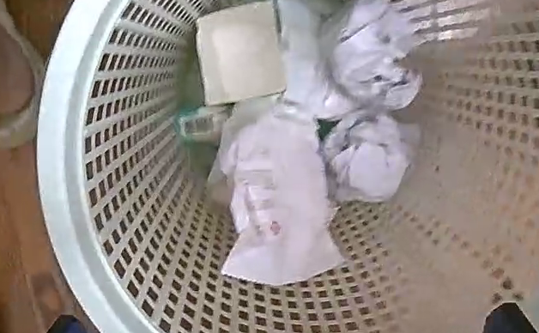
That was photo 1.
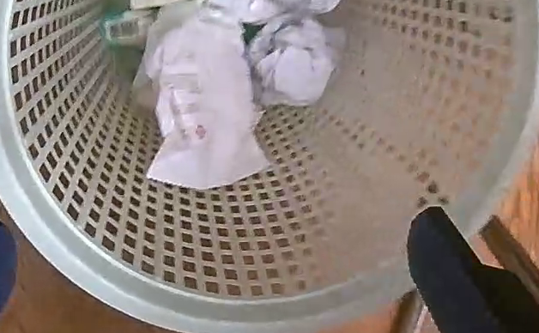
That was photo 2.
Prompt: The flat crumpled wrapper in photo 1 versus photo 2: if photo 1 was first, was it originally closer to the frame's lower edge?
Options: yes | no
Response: yes

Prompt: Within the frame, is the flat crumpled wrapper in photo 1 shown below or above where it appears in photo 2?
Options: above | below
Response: below

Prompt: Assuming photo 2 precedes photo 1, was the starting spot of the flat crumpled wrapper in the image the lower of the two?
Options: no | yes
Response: no

